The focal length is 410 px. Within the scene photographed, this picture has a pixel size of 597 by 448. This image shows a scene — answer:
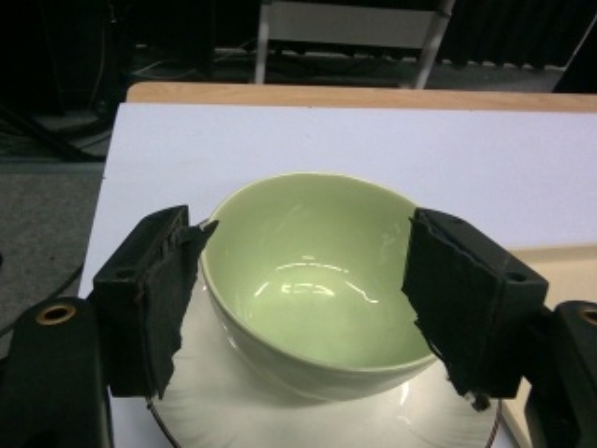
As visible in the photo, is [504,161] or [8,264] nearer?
[504,161]

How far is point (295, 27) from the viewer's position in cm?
159.9

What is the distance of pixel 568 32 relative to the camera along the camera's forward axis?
91.82 inches

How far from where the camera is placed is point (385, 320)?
231 millimetres

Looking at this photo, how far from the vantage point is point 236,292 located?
0.710ft

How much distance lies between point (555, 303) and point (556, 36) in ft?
8.615

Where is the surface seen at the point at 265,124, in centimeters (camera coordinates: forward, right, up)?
(40.1, -3.3, 9.9)

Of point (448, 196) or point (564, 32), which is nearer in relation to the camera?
point (448, 196)

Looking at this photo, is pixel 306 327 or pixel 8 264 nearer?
pixel 306 327

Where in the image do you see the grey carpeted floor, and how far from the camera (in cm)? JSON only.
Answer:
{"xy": [8, 215], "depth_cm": 107.6}

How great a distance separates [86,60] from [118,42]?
130 mm

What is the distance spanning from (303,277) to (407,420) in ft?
0.303

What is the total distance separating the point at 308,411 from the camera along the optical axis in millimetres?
194

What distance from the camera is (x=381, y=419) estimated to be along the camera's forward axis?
19.7cm

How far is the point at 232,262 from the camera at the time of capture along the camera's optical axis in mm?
208

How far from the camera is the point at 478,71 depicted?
2387 millimetres

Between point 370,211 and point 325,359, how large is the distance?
0.275ft

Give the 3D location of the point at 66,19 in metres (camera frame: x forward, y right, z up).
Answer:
(1.116, -0.680, 0.599)
